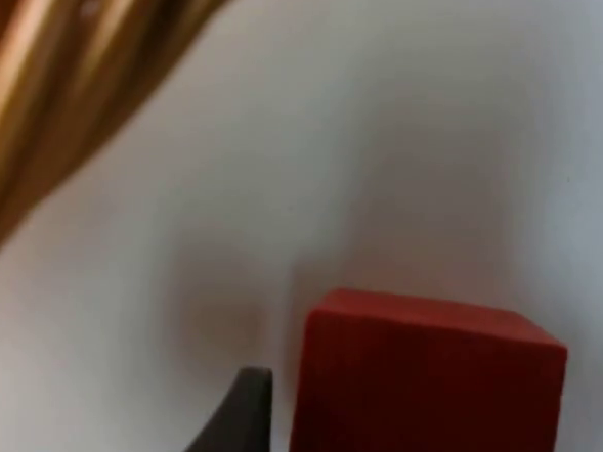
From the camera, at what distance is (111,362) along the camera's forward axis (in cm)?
18.5

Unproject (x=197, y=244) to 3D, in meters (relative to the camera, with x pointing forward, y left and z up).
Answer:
(0.182, 0.031, -0.006)

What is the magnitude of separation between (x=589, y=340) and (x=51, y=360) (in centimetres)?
15.1

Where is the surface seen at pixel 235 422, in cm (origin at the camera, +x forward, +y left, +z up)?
(9.2, 1.0, -2.9)

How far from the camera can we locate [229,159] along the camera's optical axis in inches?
7.14

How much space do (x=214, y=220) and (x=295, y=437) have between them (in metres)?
0.078

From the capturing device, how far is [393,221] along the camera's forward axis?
0.563 ft

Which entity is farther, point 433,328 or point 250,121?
point 250,121

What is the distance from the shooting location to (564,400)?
0.163 meters

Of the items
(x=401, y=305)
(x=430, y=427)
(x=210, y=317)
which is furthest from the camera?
(x=210, y=317)

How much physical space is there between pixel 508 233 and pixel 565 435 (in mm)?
54

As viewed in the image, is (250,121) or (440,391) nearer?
(440,391)

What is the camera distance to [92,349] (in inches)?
7.26

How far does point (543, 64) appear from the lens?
16.8cm

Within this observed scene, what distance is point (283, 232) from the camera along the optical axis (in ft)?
0.579

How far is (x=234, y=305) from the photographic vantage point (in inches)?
7.05

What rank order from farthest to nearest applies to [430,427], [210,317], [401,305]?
[210,317] > [401,305] > [430,427]

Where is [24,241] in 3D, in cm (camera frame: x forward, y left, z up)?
(19.0, 8.4, -0.5)

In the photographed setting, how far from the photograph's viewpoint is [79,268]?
0.610ft

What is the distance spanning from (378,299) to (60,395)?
103 millimetres

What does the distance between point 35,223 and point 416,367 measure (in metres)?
0.128

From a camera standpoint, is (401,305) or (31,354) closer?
(401,305)

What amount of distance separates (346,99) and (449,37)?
0.032 metres
